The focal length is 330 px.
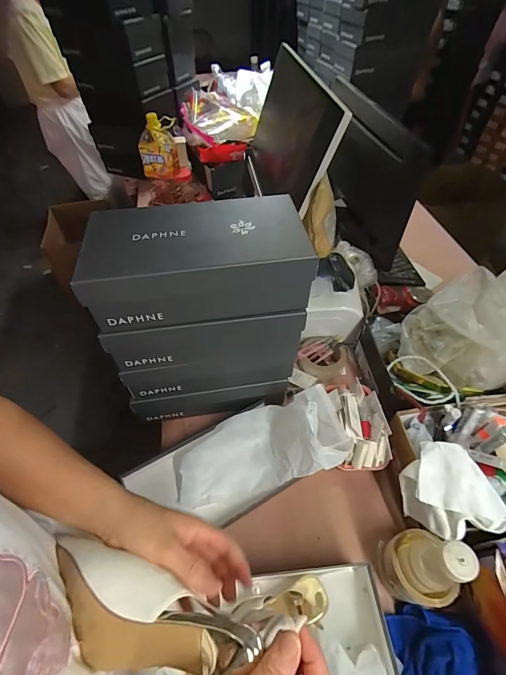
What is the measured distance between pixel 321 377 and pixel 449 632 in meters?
0.429

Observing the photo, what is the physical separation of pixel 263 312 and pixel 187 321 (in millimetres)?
109

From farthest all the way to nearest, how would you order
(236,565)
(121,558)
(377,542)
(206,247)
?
(377,542) → (206,247) → (236,565) → (121,558)

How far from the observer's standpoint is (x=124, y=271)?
0.395m

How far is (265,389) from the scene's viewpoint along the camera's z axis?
64.3cm

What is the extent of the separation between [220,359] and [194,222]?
8.56 inches

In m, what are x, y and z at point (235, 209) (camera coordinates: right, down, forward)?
(-0.026, -0.183, 0.473)

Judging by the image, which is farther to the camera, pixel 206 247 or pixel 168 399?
pixel 168 399

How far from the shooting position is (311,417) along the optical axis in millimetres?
516

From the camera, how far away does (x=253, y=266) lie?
0.406m

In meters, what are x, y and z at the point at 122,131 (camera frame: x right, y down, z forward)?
(-0.434, -0.688, 1.102)

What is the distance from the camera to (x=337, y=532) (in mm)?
554

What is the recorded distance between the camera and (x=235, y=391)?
0.631 m

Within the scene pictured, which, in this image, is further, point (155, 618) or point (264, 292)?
point (264, 292)

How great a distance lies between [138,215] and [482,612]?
0.710m

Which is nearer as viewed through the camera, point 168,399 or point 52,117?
point 168,399

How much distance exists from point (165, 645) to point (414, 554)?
1.154ft

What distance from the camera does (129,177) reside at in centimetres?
127.8

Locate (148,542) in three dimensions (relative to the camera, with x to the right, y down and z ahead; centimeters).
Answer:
(-9.5, 18.7, 30.1)

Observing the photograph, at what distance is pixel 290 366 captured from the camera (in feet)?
1.976

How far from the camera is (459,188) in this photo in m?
1.612

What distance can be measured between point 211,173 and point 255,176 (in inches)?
6.24

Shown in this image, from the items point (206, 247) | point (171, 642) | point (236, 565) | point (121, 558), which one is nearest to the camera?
point (171, 642)
